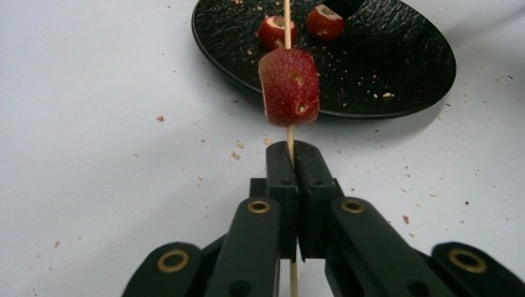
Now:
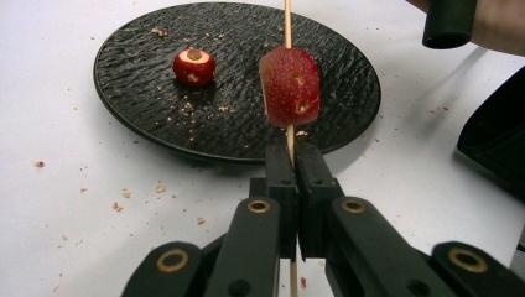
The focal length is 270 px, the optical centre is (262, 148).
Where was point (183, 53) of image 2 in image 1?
[270, 20]
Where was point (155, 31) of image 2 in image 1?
[232, 0]
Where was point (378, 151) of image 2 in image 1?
[451, 114]
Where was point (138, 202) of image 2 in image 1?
[251, 151]
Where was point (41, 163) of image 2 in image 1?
[160, 118]
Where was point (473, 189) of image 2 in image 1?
out of view
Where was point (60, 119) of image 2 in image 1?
[163, 80]
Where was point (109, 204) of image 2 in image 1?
[227, 153]
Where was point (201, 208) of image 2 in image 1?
hidden
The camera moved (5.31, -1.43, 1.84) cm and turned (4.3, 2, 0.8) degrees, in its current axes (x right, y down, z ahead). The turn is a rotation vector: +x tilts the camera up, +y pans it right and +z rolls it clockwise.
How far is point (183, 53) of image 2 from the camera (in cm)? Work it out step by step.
In image 1: (270, 20)
Lens distortion: small
With the camera's turn undone = (270, 20) rotated by (-4.3, -2, -0.8) degrees = (259, 44)
Disparity in x = 259 - 183 = 76 px
Pixels from centre = 259 - 262 = -3 px
Depth = (focal length × move right - pixels from centre × move ahead) / disparity = (270 × 5.31 - (-3) × 1.84) / 76 = (1433.7 - (-5.52)) / 76 = 1439.22 / 76 = 18.9 cm
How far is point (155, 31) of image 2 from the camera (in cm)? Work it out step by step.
In image 1: (232, 0)
Lens distortion: small
With the camera's turn undone = (232, 0) rotated by (-4.3, -2, -0.8) degrees = (222, 25)
Disparity in x = 222 - 155 = 67 px
Pixels from centre = 222 - 262 = -40 px
Depth = (focal length × move right - pixels from centre × move ahead) / disparity = (270 × 5.31 - (-40) × 1.84) / 67 = (1433.7 - (-73.6)) / 67 = 1507.3 / 67 = 22.5 cm
